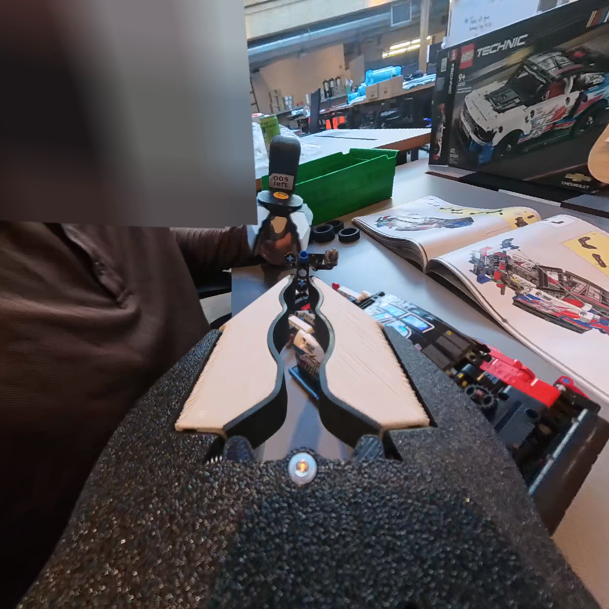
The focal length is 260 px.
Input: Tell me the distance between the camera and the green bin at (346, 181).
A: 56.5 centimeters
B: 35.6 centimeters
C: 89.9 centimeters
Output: A: 56.5 centimeters
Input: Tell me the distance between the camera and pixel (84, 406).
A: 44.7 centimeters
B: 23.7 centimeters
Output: B: 23.7 centimeters
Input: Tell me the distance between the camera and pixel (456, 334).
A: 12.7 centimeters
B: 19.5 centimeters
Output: B: 19.5 centimeters
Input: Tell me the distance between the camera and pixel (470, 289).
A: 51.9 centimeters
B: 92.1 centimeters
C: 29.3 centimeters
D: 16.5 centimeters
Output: C: 29.3 centimeters
